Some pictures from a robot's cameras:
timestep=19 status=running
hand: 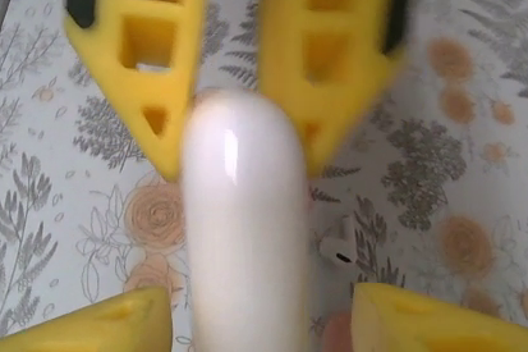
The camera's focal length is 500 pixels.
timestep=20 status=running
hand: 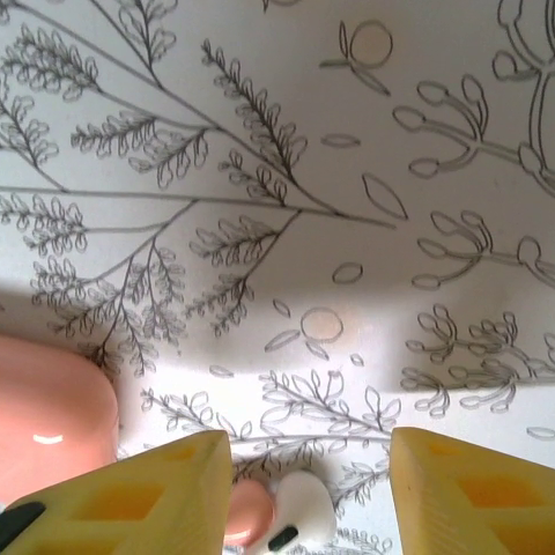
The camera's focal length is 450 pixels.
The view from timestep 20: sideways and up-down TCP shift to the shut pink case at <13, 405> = Left 6.1cm and up 0.9cm.
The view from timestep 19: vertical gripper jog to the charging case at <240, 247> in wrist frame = Up 1.5cm.
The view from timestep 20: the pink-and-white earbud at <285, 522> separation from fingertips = 3.6cm.
